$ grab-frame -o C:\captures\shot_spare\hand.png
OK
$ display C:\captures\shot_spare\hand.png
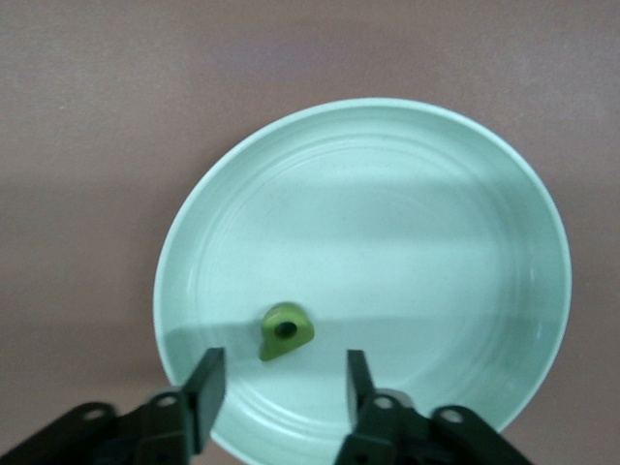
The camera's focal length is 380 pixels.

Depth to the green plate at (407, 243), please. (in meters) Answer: Around 0.193 m
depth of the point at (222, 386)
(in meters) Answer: Around 0.155 m
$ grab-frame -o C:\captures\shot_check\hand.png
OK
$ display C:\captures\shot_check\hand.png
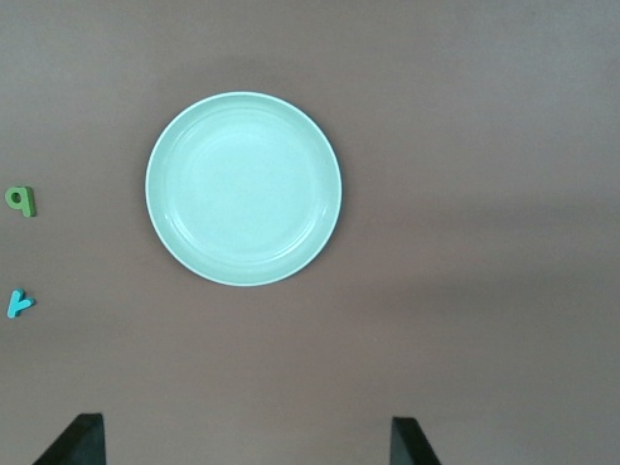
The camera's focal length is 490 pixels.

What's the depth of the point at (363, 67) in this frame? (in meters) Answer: Around 0.497 m
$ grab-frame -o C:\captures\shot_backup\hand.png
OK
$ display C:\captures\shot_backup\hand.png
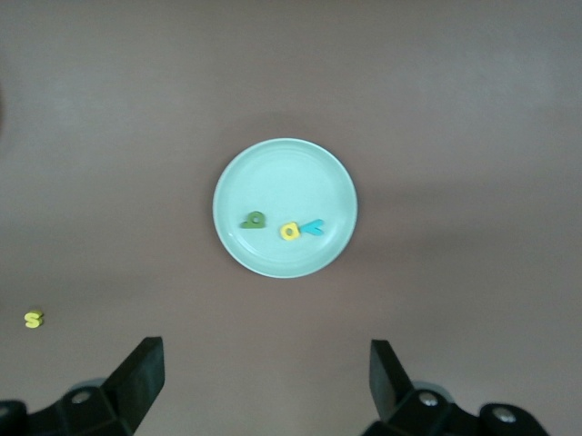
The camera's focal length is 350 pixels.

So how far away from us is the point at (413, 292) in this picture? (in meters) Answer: Around 0.556 m
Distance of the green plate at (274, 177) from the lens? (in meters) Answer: Around 0.498 m
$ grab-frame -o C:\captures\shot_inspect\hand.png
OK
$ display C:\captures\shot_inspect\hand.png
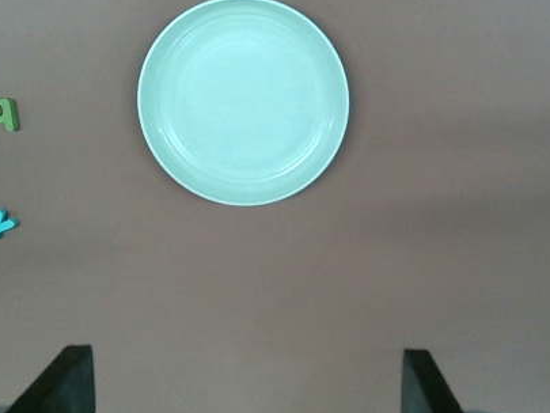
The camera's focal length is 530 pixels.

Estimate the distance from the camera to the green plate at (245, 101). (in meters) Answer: Around 0.508 m
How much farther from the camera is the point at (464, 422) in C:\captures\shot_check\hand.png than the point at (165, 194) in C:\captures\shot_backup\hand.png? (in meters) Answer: 0.100 m
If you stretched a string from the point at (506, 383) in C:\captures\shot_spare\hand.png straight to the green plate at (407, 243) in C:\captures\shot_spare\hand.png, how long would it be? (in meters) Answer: Around 0.093 m
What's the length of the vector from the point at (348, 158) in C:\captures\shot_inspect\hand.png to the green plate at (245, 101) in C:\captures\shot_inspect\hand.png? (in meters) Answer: Around 0.118 m
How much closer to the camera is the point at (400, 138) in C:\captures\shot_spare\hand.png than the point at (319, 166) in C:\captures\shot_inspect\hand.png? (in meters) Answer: 0.337 m
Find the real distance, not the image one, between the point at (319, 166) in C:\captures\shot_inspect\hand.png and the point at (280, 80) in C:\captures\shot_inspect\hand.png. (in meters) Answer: Around 0.091 m
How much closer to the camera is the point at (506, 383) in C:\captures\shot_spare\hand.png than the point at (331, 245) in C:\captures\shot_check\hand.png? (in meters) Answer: 0.338 m
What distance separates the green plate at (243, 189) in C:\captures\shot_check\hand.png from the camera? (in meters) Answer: Around 0.514 m
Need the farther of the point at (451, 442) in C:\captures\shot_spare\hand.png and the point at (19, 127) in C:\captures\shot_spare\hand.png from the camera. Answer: The point at (19, 127) in C:\captures\shot_spare\hand.png
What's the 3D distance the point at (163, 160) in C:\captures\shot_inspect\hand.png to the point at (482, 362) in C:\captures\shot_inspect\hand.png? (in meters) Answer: Around 0.421 m
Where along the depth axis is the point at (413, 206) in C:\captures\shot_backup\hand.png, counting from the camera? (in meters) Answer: Around 0.525 m
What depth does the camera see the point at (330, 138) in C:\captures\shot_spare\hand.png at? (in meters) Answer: Around 0.171 m
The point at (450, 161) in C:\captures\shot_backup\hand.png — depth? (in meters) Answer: Around 0.514 m
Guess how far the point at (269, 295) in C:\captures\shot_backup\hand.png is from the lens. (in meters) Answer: Around 0.541 m
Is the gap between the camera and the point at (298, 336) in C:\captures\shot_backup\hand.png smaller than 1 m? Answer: Yes
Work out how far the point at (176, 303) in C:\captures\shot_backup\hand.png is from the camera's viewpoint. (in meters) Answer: Around 0.534 m
